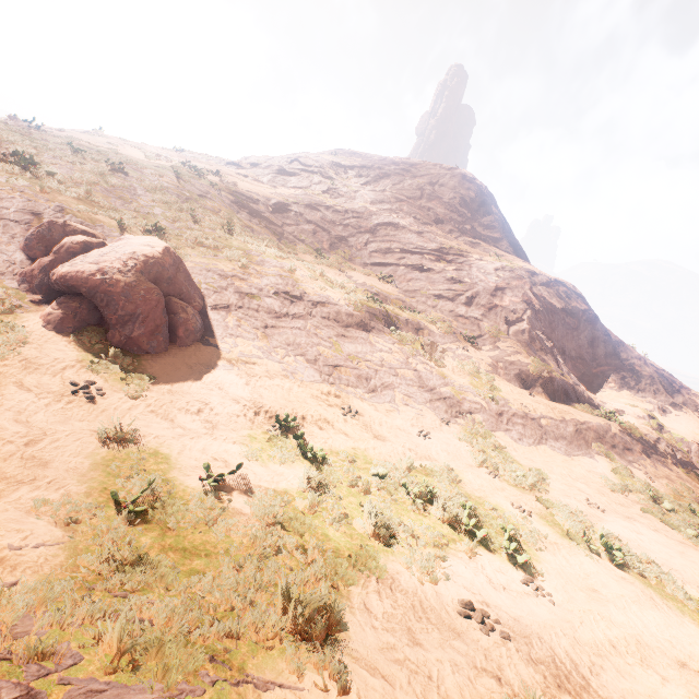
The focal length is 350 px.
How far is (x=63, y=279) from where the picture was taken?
30.2 ft

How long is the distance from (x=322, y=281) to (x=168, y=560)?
1502cm

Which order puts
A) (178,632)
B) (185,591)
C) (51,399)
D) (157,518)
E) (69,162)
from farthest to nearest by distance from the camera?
(69,162) → (51,399) → (157,518) → (185,591) → (178,632)

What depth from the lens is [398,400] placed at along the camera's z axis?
519 inches

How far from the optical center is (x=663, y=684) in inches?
206

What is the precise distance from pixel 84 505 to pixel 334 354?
9.39 m

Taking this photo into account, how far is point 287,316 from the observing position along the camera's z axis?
13.8 m

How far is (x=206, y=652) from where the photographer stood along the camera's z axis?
301 cm

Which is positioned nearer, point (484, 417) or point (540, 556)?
point (540, 556)

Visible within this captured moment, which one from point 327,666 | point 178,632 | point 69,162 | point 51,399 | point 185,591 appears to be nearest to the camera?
point 178,632

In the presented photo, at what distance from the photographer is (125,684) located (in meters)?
2.45

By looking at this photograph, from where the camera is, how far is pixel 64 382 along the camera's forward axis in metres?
7.67

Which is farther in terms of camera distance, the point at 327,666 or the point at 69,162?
the point at 69,162

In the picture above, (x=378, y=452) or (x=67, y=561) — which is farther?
(x=378, y=452)

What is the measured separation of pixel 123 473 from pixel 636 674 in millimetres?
8528

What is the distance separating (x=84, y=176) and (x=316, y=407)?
14.9 metres

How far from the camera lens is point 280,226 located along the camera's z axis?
80.1 ft

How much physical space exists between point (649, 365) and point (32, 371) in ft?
125

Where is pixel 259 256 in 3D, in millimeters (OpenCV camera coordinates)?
(-4198, -4350, 16281)

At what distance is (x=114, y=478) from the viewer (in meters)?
5.66

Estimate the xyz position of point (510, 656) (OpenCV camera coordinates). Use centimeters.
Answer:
(209, 399, 453)

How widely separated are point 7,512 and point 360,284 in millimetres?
17848

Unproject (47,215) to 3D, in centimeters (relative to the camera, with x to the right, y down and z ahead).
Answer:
(-1030, -456, 1192)
